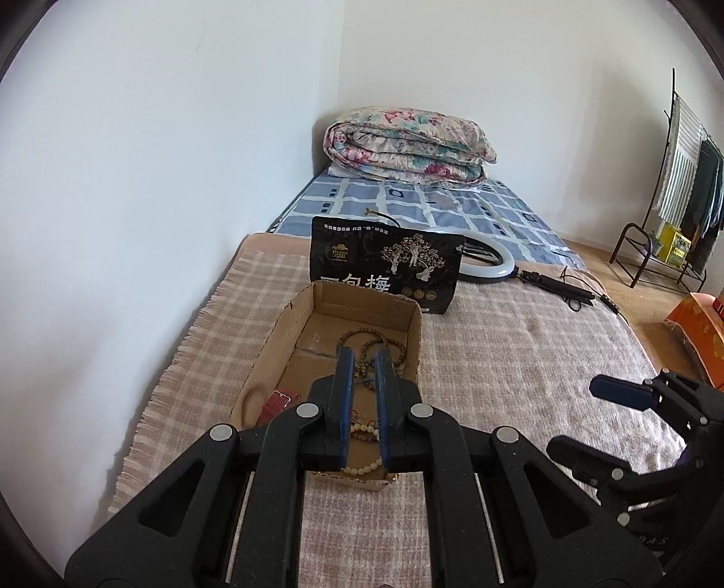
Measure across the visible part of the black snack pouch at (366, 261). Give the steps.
Physical size ~ 23.4 cm
Edge pixels: (310, 252), (457, 276)
Size in pixels = sqrt((457 - 310)**2 + (276 - 252)**2) = 149 px
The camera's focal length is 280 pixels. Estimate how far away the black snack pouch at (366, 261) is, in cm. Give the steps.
Distance from the camera = focal length * physical size / size in pixels = 280 * 23.4 / 149 = 44.0 cm
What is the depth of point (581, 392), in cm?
33.2
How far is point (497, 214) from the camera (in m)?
0.96
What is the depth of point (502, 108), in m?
1.26
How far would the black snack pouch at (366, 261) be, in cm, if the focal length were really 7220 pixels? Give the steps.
Distance from the camera = focal length * physical size / size in pixels = 7220 * 23.4 / 149 = 1133.9 cm
